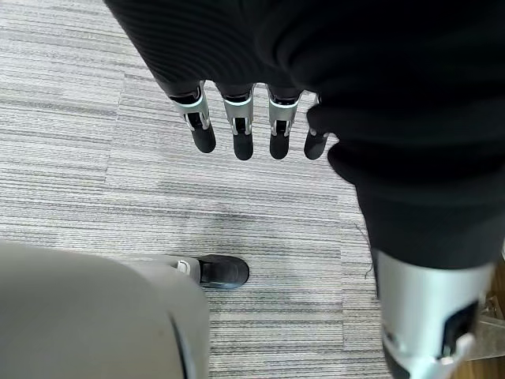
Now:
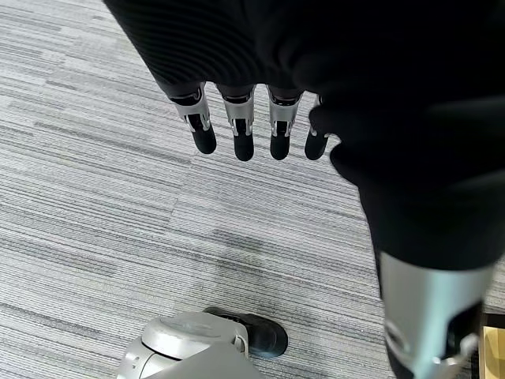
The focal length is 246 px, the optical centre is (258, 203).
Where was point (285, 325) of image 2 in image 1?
[246, 258]
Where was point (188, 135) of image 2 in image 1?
[107, 82]
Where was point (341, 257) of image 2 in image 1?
[290, 187]
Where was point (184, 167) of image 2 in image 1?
[109, 120]
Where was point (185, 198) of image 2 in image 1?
[117, 154]
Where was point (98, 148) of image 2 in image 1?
[2, 111]
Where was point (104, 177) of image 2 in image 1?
[18, 143]
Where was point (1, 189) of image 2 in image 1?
out of view
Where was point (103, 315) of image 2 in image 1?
hidden
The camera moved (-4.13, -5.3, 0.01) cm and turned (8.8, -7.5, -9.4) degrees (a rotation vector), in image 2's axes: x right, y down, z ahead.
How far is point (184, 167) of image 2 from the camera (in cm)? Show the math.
In image 1: (109, 120)
Lens distortion: small
With the camera's turn undone = (109, 120) rotated by (-8.8, 7.5, 9.4) degrees = (166, 146)
Shift in y = 146 - 167 = -21 px
Pixels from centre = 146 - 203 = -57 px
Depth = (focal length * move down - pixels from centre * move ahead) / shift = (246 * (-5.3) - (-57) * 0.01) / (-21) = (-1303.8 - (-0.57)) / (-21) = -1303.23 / (-21) = 62.1 cm
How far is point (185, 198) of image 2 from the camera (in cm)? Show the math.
In image 1: (117, 154)
Lens distortion: small
With the camera's turn undone = (117, 154) rotated by (-8.8, 7.5, 9.4) degrees = (166, 176)
Shift in y = 176 - 198 = -22 px
Pixels from centre = 176 - 203 = -27 px
Depth = (focal length * move down - pixels from centre * move ahead) / shift = (246 * (-5.3) - (-27) * 0.01) / (-22) = (-1303.8 - (-0.27)) / (-22) = -1303.53 / (-22) = 59.3 cm
